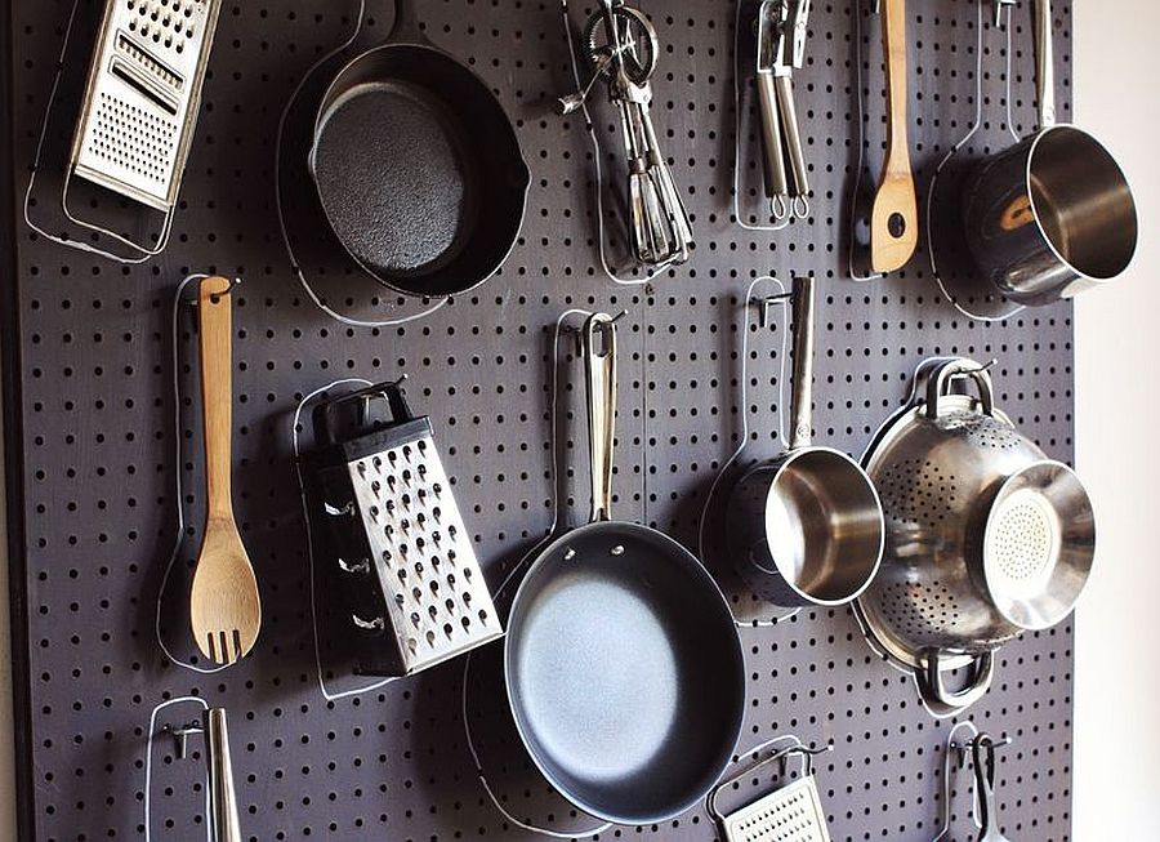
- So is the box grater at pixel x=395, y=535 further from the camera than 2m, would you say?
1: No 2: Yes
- 1
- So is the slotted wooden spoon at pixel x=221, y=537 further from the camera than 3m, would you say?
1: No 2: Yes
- 1
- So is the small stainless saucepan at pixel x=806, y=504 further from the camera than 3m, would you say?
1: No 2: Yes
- 1
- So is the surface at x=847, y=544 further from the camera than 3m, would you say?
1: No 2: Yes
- 1
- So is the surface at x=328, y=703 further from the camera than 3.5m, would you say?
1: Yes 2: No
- 2
